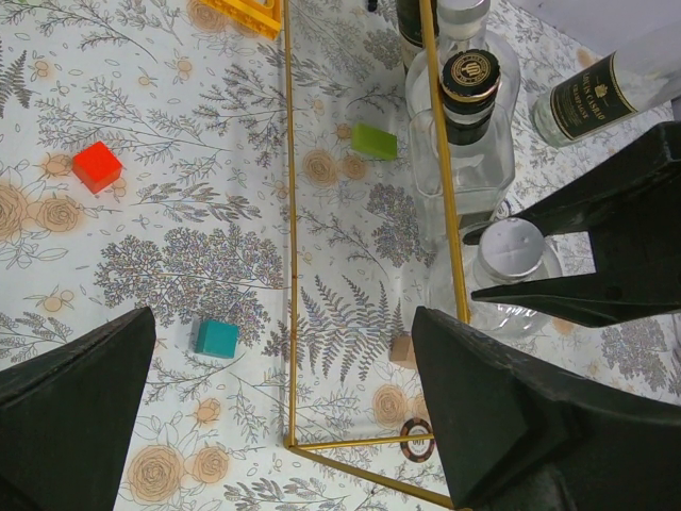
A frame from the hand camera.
### If a finger tracing straight across the picture must touch the green cube at (374,143) before the whisky bottle at (671,59), does it start from the right or left?
Left

### In the camera's image, would moving the red cube at (95,164) straight to the left head it toward the teal cube at (217,334)?
No

### At a constant speed, which of the teal cube at (217,334) or the whisky bottle at (671,59) would the camera reach later if heading straight for it?
The whisky bottle

### Compared with the spot now at the image centre, does the red cube at (95,164) slip out of the picture later or earlier when the camera turns left?
Later

### A robot reported the whisky bottle at (671,59) as the more distant object compared with the red cube at (95,164). Was that report accurate?
Yes

### From the camera's view, is it untrue that the teal cube at (217,334) is not to the left of the green cube at (374,143)?
Yes

